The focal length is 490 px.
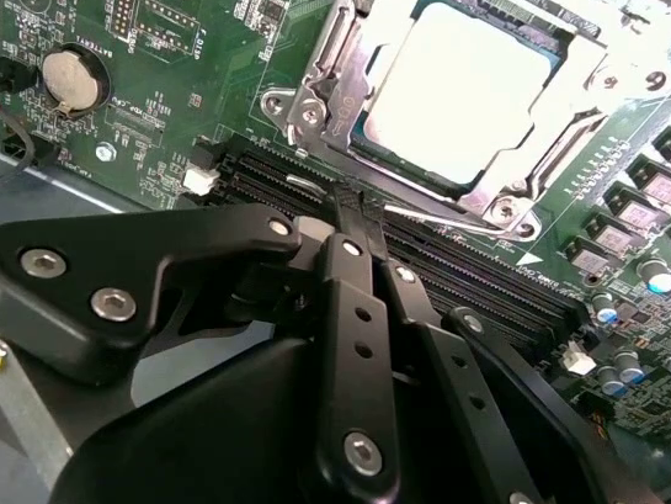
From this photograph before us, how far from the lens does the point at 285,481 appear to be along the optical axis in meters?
0.064

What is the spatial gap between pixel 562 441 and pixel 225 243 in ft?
0.239

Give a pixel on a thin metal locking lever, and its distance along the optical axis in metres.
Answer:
[448, 219], 0.170 metres

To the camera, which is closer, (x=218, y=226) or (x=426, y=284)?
(x=218, y=226)

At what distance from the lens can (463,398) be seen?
3.29 inches

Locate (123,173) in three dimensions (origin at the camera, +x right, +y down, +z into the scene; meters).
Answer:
(-0.081, -0.030, 0.182)

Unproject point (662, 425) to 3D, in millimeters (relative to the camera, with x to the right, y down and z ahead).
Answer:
(138, 73, 211)

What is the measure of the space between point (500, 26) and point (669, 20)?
1.63 inches

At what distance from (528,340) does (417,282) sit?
86mm

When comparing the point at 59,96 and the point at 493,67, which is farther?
the point at 59,96

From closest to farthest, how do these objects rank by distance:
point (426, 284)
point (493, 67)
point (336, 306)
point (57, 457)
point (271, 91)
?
point (57, 457)
point (336, 306)
point (493, 67)
point (271, 91)
point (426, 284)

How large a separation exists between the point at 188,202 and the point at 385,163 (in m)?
0.067

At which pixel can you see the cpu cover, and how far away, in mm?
[331, 65], 142 mm

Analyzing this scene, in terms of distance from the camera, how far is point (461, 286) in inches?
7.24

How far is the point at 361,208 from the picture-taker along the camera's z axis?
149 mm

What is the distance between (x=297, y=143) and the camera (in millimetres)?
161

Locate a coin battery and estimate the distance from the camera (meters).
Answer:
[73, 78], 0.157 meters

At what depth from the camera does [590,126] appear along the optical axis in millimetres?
143

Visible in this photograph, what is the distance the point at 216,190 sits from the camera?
0.544ft

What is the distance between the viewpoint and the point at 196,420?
6.5 cm
